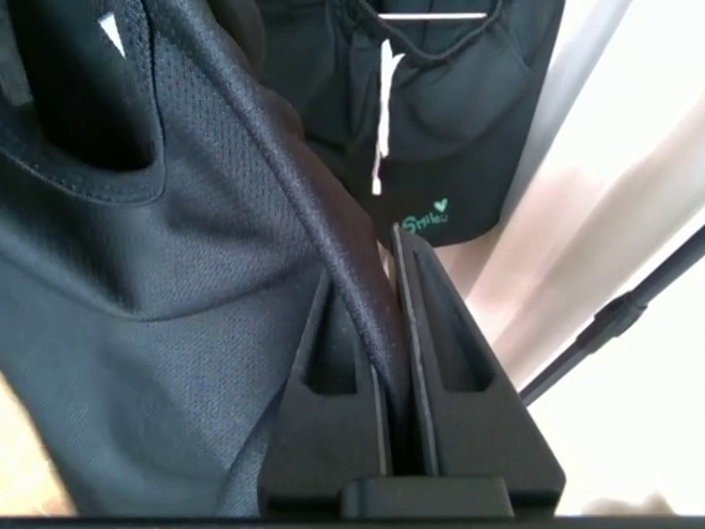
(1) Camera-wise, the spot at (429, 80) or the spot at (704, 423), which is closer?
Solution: the spot at (429, 80)
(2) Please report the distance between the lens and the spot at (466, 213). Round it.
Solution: approximately 78 cm
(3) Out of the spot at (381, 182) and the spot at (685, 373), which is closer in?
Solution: the spot at (381, 182)
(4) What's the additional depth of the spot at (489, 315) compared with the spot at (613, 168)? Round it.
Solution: approximately 33 cm
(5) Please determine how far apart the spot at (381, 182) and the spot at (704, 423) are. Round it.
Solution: approximately 63 cm
